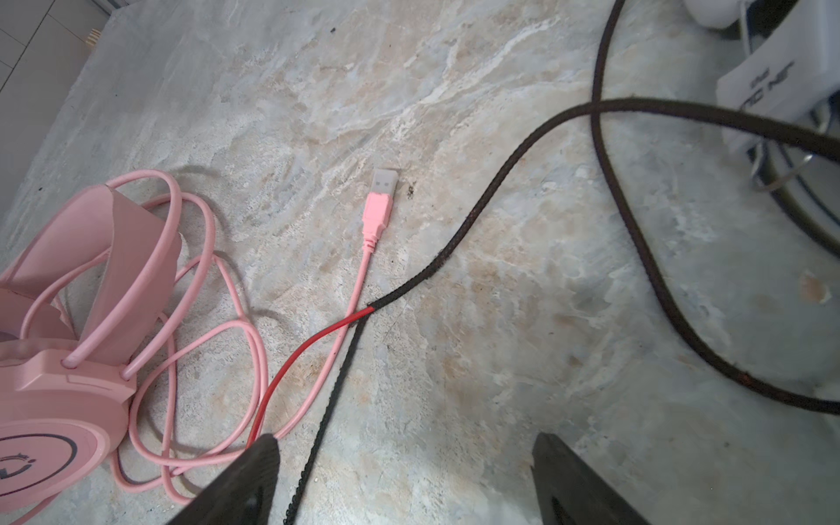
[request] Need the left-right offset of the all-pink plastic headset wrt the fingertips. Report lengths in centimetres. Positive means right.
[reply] -18.1
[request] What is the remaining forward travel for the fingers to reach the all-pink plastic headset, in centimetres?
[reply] 6.0
